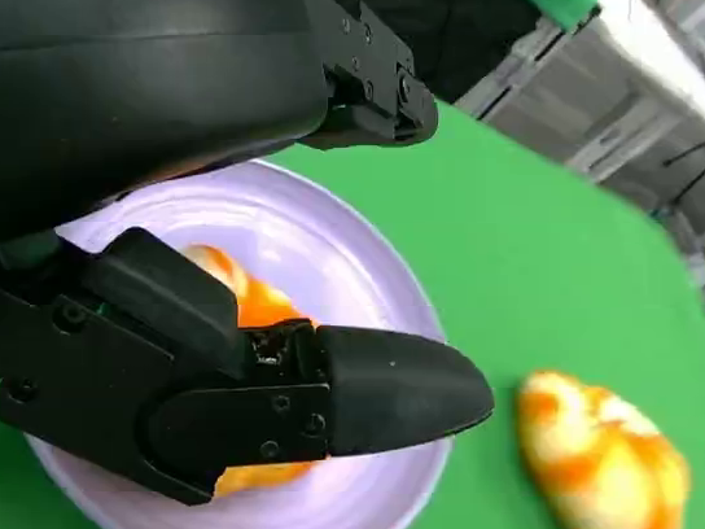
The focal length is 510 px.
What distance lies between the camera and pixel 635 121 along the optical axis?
1151 millimetres

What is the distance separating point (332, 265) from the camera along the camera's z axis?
288mm

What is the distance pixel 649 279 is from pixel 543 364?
0.842ft

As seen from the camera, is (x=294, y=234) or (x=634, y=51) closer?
(x=294, y=234)

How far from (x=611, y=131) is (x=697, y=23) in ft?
18.901

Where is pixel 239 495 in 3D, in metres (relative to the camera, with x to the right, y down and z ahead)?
(-0.043, 0.088, 0.192)

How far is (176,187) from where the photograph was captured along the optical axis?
25.7cm

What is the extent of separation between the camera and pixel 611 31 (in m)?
0.959

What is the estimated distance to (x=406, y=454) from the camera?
0.776 ft

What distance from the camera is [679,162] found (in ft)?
11.251

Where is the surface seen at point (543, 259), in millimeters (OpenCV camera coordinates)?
(160, -4, 432)

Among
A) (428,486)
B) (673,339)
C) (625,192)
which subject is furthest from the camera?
(625,192)

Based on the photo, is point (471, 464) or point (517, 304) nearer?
point (471, 464)

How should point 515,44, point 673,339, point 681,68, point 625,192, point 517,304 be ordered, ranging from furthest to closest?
point 625,192 > point 681,68 > point 515,44 > point 673,339 > point 517,304

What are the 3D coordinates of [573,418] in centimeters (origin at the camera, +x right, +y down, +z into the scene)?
(11.9, 8.4, 27.8)

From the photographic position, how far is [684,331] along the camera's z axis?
1.640 ft

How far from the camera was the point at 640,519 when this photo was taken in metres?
0.255

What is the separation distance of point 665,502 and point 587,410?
5.5cm

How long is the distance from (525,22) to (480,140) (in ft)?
1.690

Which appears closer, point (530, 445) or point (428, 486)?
point (428, 486)

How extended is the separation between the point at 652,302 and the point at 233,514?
461 mm

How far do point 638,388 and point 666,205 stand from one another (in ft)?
11.436

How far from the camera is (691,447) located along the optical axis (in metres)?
0.389
